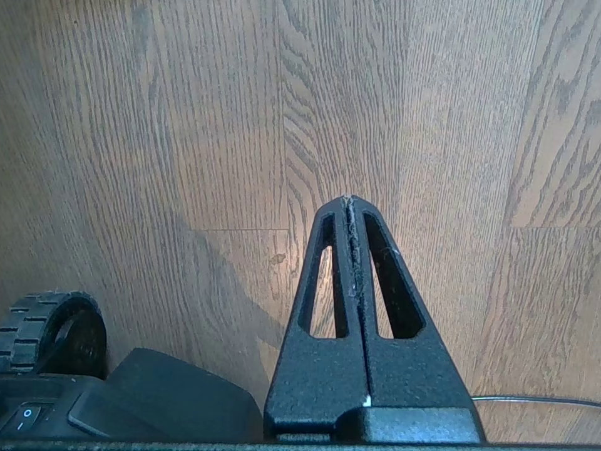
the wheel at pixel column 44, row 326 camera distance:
43.2 cm
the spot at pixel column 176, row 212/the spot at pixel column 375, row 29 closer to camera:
the spot at pixel column 375, row 29
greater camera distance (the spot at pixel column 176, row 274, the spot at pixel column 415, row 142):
the spot at pixel column 176, row 274
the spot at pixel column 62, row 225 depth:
49.2 cm
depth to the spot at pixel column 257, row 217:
46.9 cm
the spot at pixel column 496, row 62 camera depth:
38.5 cm
